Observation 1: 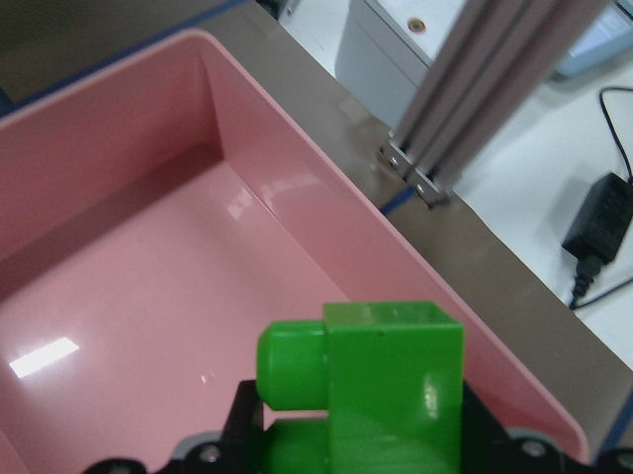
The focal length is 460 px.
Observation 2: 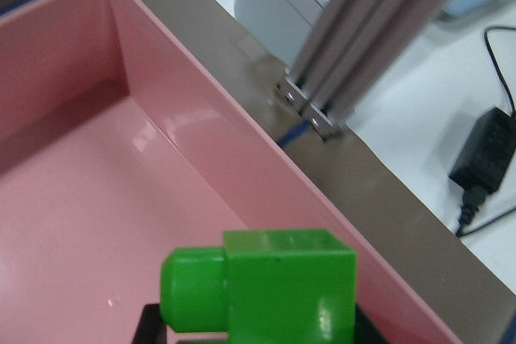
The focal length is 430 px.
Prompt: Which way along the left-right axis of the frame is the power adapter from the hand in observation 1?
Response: right

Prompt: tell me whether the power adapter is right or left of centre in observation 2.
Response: right

